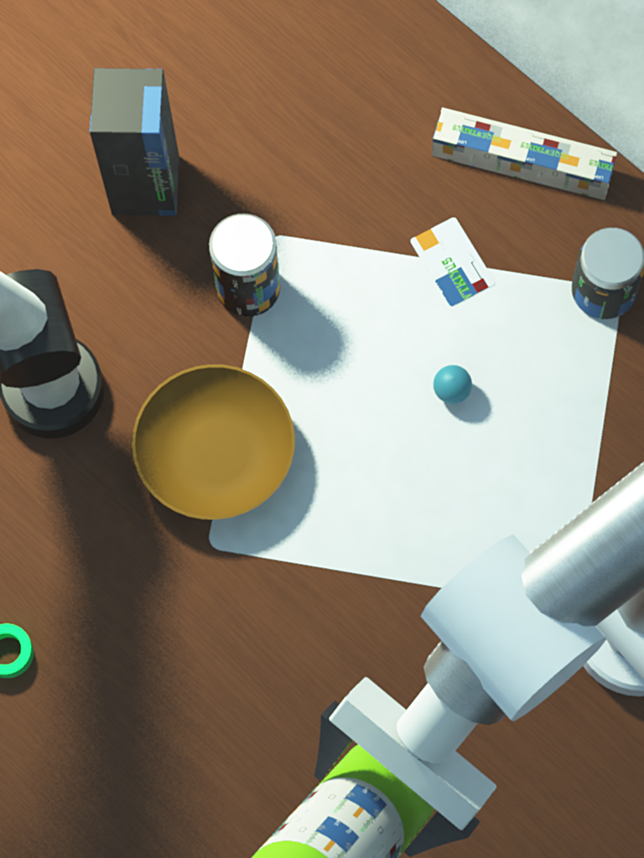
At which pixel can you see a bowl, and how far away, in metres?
[213,441], 2.254 metres

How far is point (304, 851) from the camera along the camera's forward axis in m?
1.694

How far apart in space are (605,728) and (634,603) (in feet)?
0.680

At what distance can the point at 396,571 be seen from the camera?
221.4 cm

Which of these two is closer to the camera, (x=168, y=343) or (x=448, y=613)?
(x=448, y=613)

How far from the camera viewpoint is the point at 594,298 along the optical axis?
224.0cm

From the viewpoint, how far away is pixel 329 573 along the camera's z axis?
87.19 inches

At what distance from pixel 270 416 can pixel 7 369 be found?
0.302 m

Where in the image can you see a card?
[452,261]

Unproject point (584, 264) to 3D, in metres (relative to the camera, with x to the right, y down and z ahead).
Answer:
(0.261, -0.163, 2.210)

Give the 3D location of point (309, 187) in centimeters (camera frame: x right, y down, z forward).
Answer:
(-1.4, -25.4, 234.4)

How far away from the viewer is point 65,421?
2232 mm

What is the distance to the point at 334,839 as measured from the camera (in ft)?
5.646

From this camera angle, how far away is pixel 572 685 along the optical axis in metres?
2.175

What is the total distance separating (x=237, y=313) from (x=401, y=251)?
0.603 feet

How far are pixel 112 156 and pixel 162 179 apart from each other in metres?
0.070

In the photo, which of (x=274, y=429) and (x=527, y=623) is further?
(x=274, y=429)

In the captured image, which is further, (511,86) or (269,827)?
(511,86)

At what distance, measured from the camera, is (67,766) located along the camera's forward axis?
2160 millimetres
